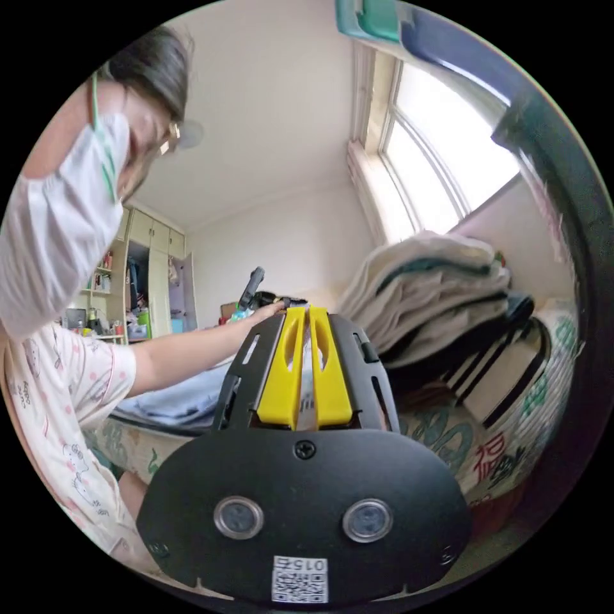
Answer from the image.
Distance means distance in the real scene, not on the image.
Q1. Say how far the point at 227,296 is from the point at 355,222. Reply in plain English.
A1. The actual distance between the point at 227,296 and the point at 355,222 is close to 2.97 meters.

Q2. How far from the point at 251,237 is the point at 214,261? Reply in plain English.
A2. Taking depth into account, the point at 214,261 and the point at 251,237 are 0.98 meters apart.

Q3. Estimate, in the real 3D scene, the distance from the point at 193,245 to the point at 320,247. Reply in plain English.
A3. distance from the point at 193,245 to the point at 320,247 is roughly 3.04 meters

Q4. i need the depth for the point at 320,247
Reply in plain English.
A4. Measured from the camera, the point at 320,247 is 3.34 meters away.

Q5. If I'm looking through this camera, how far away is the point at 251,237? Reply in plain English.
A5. The photo places the point at 251,237 at a depth of 3.54 meters.

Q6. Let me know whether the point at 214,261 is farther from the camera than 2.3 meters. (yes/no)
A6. yes

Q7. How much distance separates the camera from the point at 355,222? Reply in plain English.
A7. The camera sees the point at 355,222 at a depth of 3.26 meters.

